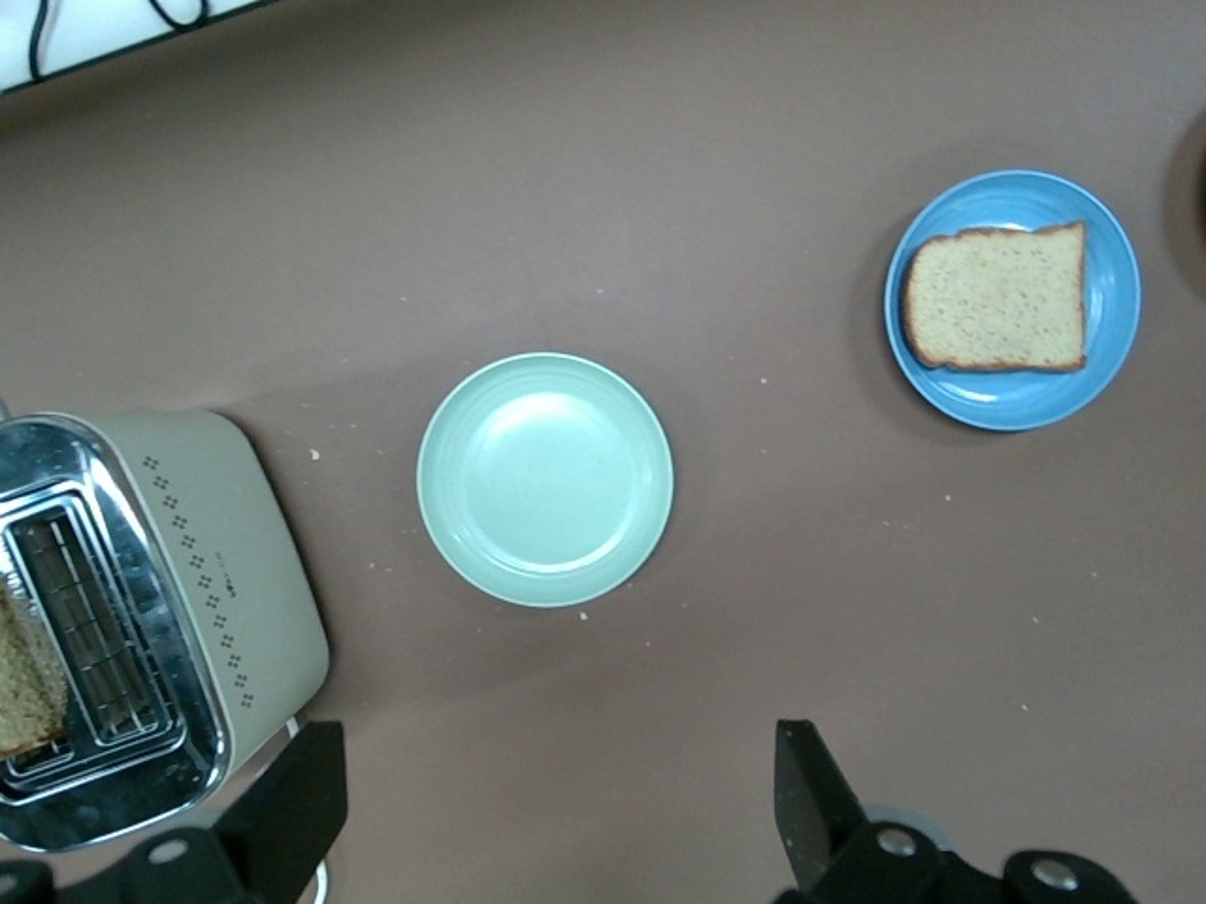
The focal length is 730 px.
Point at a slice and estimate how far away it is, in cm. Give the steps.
Pixel: (994, 296)
Edge pixels: (903, 298), (1082, 295)
Size in pixels = √((1082 - 903)² + (298 - 295)²) = 179 px
Real size ≈ 13.7 cm
Depth = focal length × real size / size in pixels = 730 × 13.7 / 179 = 55.9 cm
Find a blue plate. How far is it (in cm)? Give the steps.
Pixel: (1014, 198)
Edge pixels: (1000, 171), (1025, 428)
Size in pixels = √((1025 - 1000)² + (428 - 171)²) = 258 px
Real size ≈ 19.8 cm
Depth = focal length × real size / size in pixels = 730 × 19.8 / 258 = 56.0 cm
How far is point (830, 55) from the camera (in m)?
0.565
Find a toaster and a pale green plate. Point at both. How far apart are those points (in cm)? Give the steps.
Toaster: at (147, 554), depth ≈ 41.3 cm
Pale green plate: at (547, 469), depth ≈ 58.5 cm
Difference across the image ≈ 21.8 cm
Depth difference = 58.5 - 41.3 = 17.2 cm
Distance = √(difference across the image² + depth difference²) = √(21.8² + 17.2²) = 27.8 cm
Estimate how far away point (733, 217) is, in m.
0.575
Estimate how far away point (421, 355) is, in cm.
58.3
